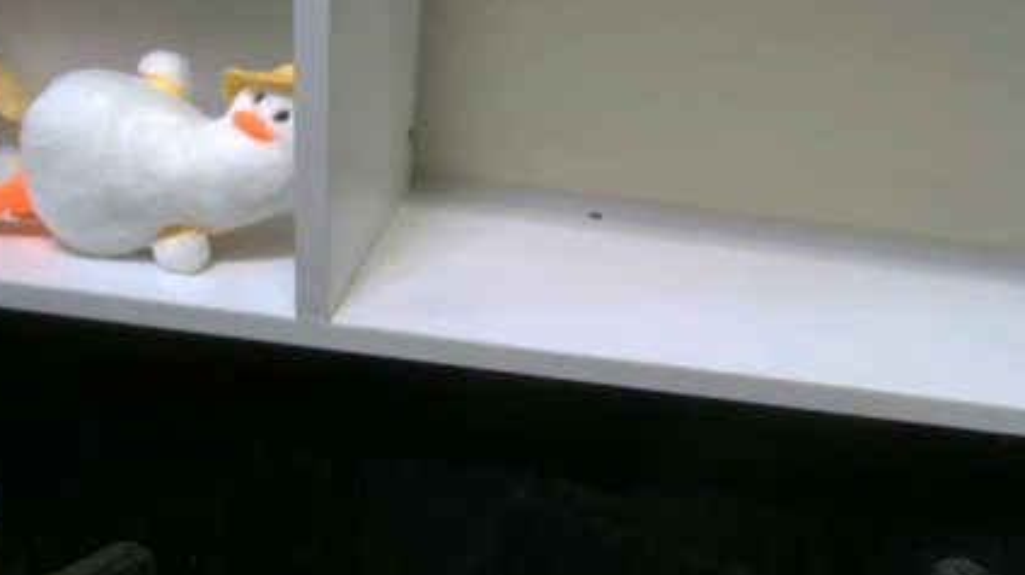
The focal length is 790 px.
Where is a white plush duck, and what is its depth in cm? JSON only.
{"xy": [148, 177], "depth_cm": 32.1}
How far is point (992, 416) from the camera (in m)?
0.326
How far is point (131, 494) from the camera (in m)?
0.348
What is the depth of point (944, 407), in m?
0.324
